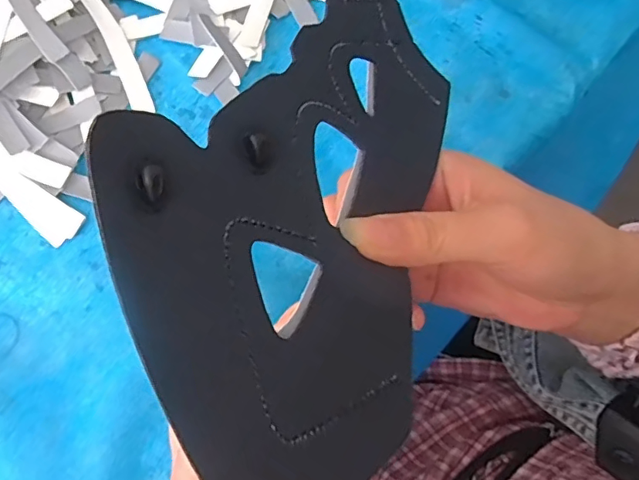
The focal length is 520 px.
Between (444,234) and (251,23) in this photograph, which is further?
(251,23)

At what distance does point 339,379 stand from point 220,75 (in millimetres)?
222

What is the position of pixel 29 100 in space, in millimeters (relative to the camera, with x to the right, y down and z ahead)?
(-175, -84, 290)

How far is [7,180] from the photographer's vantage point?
280 mm

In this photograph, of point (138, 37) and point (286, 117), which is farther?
point (138, 37)

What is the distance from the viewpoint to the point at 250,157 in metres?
0.17

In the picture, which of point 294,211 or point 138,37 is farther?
point 138,37

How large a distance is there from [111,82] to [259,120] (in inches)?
7.17

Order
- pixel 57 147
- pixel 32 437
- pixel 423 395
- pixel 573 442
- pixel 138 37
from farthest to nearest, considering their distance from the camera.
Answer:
pixel 423 395 > pixel 573 442 > pixel 138 37 > pixel 57 147 > pixel 32 437

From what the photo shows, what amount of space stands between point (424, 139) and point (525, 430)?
273 mm

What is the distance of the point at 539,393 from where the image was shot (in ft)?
1.29

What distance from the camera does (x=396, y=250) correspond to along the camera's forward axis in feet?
0.62

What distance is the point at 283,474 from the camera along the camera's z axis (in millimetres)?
146

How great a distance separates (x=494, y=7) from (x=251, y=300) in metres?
0.30

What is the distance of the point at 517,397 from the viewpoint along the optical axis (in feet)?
1.43

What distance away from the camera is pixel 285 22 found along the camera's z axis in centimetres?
33.8

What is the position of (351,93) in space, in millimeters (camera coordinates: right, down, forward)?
(12, -58, 204)

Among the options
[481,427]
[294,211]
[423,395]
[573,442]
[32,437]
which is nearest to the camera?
[294,211]

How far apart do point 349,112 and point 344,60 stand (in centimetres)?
2.1

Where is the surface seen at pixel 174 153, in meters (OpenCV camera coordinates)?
(-0.044, -0.026, 0.151)

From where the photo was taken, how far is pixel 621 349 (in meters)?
0.26

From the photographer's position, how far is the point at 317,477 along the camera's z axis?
0.15 metres

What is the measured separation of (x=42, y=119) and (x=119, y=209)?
0.673ft
